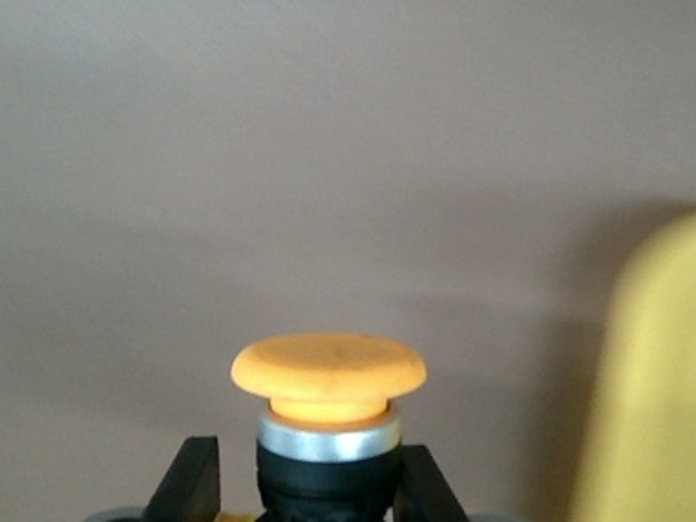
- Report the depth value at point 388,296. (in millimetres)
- I'd say 270 mm.
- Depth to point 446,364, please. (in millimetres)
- Depth: 273 mm.
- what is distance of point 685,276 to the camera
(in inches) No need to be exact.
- 10 in, roughly.
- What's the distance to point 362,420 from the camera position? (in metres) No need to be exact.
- About 0.15 m from the camera.
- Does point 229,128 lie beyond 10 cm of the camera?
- yes
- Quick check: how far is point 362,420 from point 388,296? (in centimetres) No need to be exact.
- Straight line: 13 cm.
